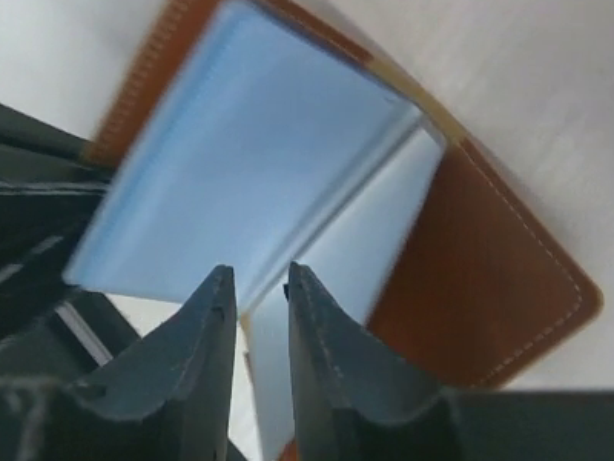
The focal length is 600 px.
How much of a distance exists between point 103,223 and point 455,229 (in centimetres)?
10.2

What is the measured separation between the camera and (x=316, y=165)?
0.183m

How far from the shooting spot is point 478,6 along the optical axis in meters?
0.175

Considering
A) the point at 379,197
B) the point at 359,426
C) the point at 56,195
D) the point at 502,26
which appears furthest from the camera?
the point at 379,197

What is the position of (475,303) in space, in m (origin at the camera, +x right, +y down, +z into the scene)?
(0.049, 0.021, 0.182)

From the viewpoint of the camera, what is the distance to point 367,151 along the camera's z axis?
0.614 ft

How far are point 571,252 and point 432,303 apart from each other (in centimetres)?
4.2

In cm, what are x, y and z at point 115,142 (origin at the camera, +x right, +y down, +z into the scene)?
(-5.2, -2.4, 16.0)

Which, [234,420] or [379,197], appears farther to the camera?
[234,420]

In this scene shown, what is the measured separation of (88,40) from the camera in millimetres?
246

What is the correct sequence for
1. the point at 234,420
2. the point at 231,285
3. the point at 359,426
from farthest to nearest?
the point at 234,420 → the point at 231,285 → the point at 359,426

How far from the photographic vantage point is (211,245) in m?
0.188

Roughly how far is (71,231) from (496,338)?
0.125m

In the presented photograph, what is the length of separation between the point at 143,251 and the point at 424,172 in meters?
0.087

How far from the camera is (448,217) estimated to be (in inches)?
7.25

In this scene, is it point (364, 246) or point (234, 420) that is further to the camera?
point (234, 420)

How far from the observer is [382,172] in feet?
0.628

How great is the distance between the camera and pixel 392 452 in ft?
0.141

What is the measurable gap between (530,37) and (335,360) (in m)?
0.124

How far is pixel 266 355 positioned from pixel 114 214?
75 mm

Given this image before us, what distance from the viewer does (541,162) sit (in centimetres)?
17.3

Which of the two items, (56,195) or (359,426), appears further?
(56,195)

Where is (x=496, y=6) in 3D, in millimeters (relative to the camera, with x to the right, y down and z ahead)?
(54, -64, 173)
